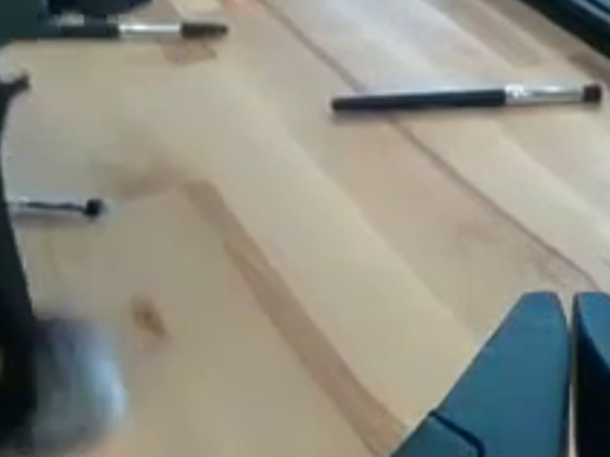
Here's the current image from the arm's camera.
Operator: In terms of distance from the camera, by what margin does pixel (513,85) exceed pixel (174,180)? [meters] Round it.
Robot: 0.06 m
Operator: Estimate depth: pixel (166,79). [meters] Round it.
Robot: 0.46 m
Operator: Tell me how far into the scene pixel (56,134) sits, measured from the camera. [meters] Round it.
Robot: 0.43 m
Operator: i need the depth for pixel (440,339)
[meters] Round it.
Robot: 0.32 m
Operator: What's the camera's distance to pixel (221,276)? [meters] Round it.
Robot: 0.35 m
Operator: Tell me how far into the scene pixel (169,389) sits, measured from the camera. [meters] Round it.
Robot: 0.31 m
